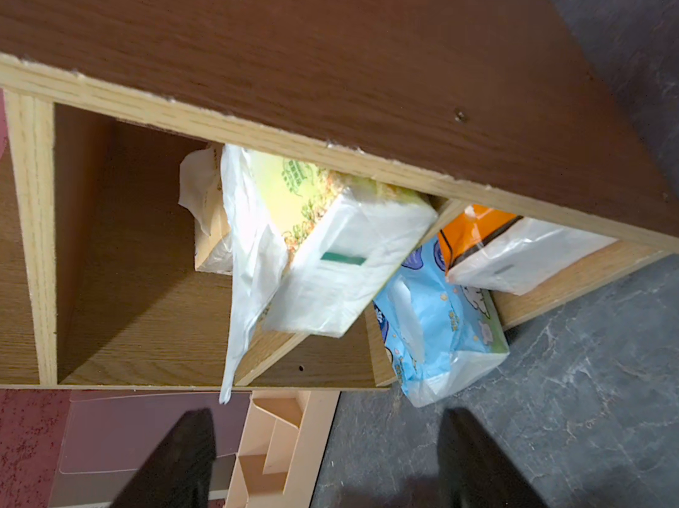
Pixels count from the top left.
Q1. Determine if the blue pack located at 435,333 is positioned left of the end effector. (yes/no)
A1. No.

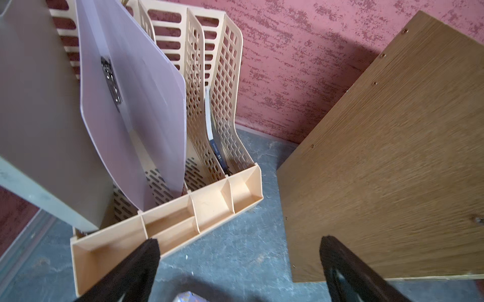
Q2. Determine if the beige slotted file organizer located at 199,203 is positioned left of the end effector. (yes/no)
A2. Yes.

